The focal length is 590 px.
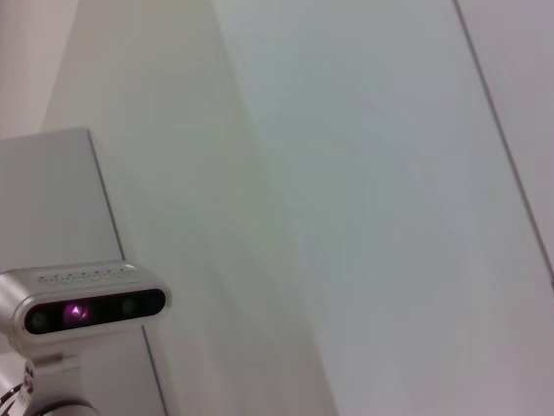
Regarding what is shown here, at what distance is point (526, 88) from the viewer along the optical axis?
0.480 meters

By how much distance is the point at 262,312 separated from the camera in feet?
3.348

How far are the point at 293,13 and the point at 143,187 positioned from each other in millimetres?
762

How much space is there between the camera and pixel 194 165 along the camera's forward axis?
3.698ft

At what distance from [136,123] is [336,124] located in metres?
0.757

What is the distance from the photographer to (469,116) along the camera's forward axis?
532 mm

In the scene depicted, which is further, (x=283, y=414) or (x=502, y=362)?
(x=283, y=414)

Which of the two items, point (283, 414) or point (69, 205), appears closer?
point (283, 414)

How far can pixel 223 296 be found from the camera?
1145 mm

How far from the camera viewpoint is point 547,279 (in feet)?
1.636

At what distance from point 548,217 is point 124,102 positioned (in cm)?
108.7

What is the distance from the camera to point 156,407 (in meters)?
1.664

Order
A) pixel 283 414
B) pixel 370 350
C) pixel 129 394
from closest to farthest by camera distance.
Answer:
pixel 370 350
pixel 283 414
pixel 129 394

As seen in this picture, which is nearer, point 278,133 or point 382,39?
point 382,39

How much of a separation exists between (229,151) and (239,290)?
0.258m

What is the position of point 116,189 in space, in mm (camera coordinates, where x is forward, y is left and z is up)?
(1543, 414, 47)

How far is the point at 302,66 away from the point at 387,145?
0.549ft

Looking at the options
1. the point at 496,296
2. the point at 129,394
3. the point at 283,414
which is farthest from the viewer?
the point at 129,394

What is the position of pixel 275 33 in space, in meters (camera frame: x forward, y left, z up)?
(0.760, 0.002, 0.223)

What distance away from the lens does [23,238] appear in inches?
64.92

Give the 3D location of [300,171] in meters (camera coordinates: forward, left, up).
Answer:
(0.779, -0.030, 0.048)

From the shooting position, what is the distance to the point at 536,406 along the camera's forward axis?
1.768 ft

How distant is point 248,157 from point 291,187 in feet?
0.551
